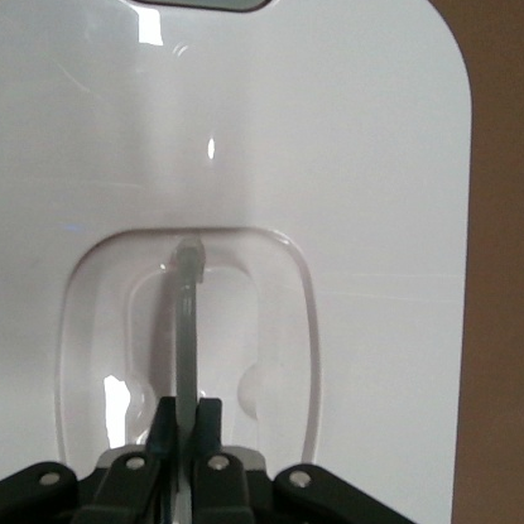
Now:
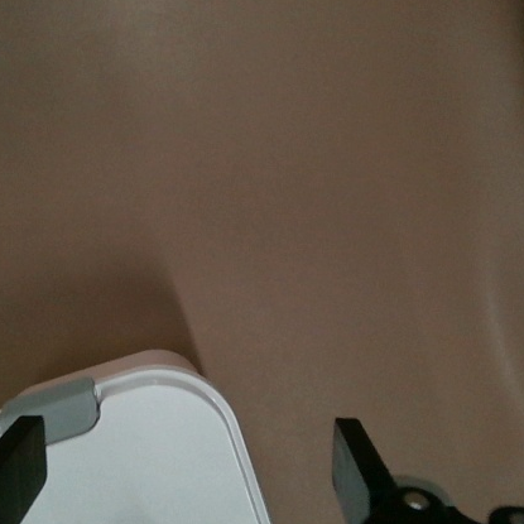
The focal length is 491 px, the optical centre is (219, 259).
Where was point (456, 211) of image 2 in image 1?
out of view
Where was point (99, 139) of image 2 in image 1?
out of view
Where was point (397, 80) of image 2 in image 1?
out of view
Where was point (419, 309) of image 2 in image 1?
[497, 195]
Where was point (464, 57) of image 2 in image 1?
out of view
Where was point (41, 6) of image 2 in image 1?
out of view
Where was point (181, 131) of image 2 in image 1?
out of view
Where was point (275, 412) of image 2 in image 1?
hidden
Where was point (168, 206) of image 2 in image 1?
out of view
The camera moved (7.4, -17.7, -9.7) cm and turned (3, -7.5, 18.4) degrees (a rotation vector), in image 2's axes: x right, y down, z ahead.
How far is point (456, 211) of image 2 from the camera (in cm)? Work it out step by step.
In image 1: out of view, so can't triangulate
Depth by eye ≈ 50.7 cm
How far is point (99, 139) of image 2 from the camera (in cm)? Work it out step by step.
In image 1: out of view, so can't triangulate
Depth by eye ≈ 46.3 cm
